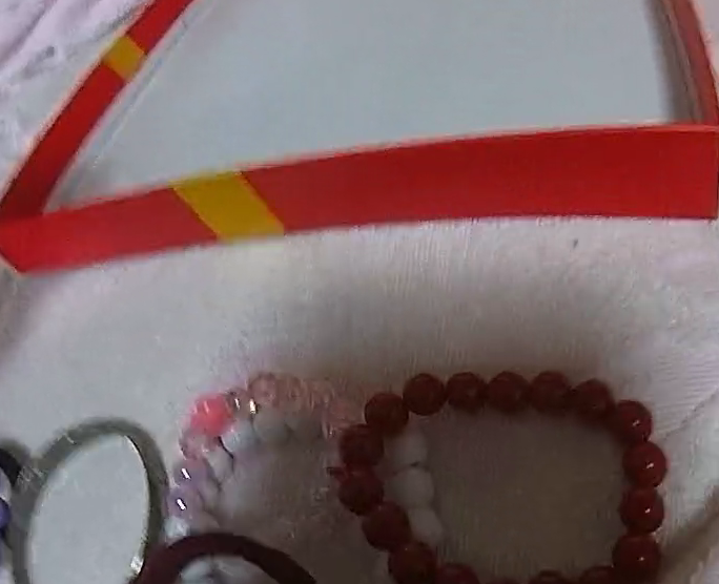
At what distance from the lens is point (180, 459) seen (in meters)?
0.15

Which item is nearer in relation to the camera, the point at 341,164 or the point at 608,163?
the point at 608,163

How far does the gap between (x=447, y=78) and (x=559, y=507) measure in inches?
5.91

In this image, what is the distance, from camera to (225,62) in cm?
28.9

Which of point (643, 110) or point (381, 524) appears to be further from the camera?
point (643, 110)

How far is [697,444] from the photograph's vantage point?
115 mm

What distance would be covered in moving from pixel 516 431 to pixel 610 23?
160 millimetres

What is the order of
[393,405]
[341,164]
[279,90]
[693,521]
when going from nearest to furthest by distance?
[693,521]
[393,405]
[341,164]
[279,90]

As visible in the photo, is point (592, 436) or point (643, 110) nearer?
point (592, 436)

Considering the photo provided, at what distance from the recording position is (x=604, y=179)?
0.15 metres

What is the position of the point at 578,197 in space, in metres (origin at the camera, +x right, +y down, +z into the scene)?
(0.055, -0.026, 0.156)

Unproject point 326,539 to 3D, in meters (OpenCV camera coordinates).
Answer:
(-0.007, 0.053, 0.131)

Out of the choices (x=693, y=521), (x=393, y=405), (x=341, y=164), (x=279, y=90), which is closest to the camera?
(x=693, y=521)

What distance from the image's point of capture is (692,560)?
10.0cm

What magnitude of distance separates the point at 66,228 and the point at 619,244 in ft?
0.59

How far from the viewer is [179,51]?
325 millimetres

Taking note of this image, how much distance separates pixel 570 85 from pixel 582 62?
1.4cm

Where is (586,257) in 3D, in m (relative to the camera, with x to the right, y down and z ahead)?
(0.055, -0.010, 0.153)

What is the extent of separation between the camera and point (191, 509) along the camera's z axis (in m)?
0.14

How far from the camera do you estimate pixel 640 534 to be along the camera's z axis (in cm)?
10.7

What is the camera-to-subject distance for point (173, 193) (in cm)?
19.0

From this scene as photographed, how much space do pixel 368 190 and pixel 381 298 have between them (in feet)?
0.10

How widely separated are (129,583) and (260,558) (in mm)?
42
